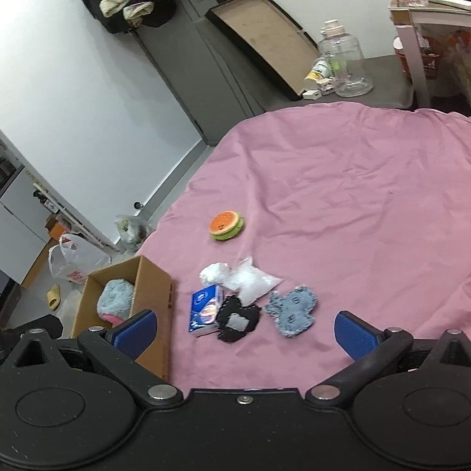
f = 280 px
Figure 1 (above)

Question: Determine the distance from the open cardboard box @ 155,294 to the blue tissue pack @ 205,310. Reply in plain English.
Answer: Straight-line distance, the open cardboard box @ 155,294 to the blue tissue pack @ 205,310: 87 mm.

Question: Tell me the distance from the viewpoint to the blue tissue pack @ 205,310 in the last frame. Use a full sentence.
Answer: The depth of the blue tissue pack @ 205,310 in the last frame is 391 mm.

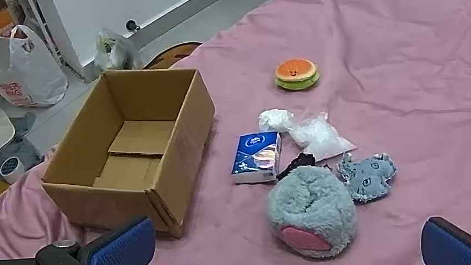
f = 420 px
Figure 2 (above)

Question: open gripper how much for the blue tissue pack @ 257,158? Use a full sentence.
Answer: The real-world width of the blue tissue pack @ 257,158 is close to 54 mm.

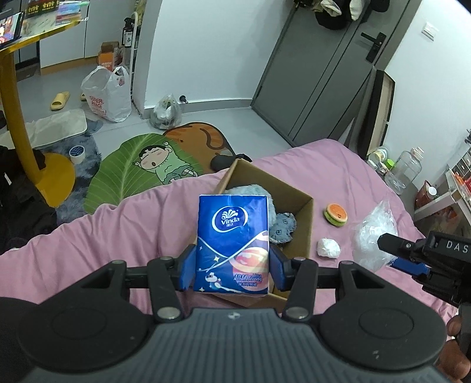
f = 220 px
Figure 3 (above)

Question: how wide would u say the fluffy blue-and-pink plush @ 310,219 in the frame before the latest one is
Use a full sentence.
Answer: A grasp on the fluffy blue-and-pink plush @ 310,219 in the frame before the latest one requires a jaw opening of about 96 mm.

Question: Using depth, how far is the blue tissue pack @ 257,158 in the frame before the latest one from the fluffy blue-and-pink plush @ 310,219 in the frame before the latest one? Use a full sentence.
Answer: distance from the blue tissue pack @ 257,158 in the frame before the latest one to the fluffy blue-and-pink plush @ 310,219 in the frame before the latest one is roughly 141 mm

